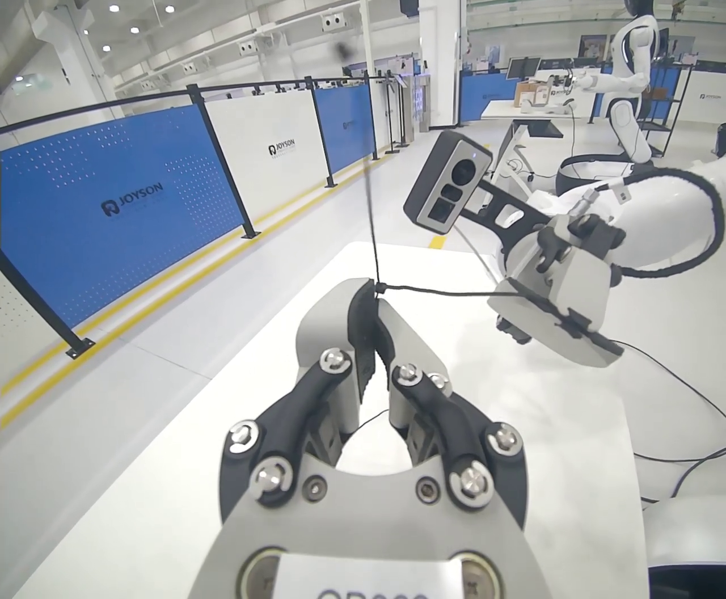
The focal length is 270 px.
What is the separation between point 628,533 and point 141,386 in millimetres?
1713

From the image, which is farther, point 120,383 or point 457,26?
point 457,26

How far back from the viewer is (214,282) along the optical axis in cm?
194.7

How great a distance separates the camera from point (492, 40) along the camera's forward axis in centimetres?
406.8

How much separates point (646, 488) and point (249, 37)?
6740 mm

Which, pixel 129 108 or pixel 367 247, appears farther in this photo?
pixel 129 108

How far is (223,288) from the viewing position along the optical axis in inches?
73.76

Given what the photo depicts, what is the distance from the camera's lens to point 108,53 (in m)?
3.86

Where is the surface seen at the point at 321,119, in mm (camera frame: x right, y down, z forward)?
(-513, -1967, 2905)

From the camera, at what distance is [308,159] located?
113.66 inches

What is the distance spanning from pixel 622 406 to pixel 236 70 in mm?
6511

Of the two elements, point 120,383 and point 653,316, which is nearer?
point 653,316

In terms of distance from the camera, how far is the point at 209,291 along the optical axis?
1.86m

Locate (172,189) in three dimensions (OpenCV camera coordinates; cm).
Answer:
(-136.0, -76.3, 181.6)

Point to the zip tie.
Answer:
[369, 199]

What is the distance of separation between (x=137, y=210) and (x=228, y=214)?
0.66 metres

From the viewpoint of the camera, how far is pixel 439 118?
4.52 m

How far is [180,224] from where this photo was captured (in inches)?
75.32
